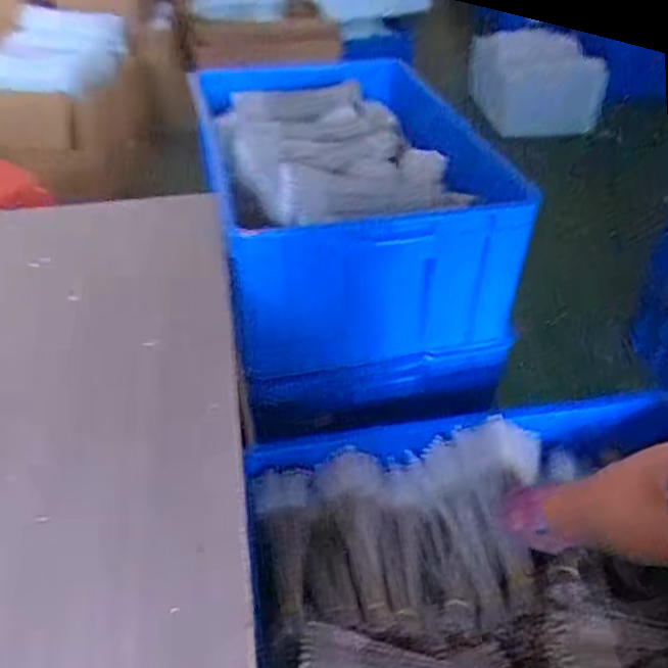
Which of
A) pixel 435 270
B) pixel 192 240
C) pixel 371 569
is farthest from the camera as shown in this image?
pixel 192 240

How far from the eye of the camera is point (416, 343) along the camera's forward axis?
2.946 feet

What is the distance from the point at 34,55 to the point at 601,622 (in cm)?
220.4

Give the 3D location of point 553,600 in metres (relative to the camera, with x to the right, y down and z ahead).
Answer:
(0.230, 0.280, 0.675)

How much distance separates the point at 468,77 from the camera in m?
1.949

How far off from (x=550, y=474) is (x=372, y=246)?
360 millimetres

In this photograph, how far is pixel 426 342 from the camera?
901mm

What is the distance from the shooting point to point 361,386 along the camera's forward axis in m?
0.922

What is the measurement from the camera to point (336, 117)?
0.994 m

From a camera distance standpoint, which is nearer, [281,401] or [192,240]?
[281,401]

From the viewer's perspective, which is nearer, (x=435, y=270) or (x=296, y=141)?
(x=435, y=270)

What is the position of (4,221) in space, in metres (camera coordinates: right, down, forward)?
(-0.442, -0.152, 0.862)

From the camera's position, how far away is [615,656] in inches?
24.15

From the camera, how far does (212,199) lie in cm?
91.4

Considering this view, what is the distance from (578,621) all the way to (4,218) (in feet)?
2.779

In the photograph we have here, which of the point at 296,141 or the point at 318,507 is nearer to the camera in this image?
the point at 318,507

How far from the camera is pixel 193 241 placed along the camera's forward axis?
1.019m

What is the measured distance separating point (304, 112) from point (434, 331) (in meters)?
0.397

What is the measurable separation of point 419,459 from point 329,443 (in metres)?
0.118

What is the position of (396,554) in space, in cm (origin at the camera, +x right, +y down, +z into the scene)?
(7.3, 25.5, 74.4)

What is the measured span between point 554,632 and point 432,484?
0.214 metres

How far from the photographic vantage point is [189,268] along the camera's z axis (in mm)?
1110

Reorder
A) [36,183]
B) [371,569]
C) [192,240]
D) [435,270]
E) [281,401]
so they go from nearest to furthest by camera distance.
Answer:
[371,569] → [435,270] → [281,401] → [192,240] → [36,183]
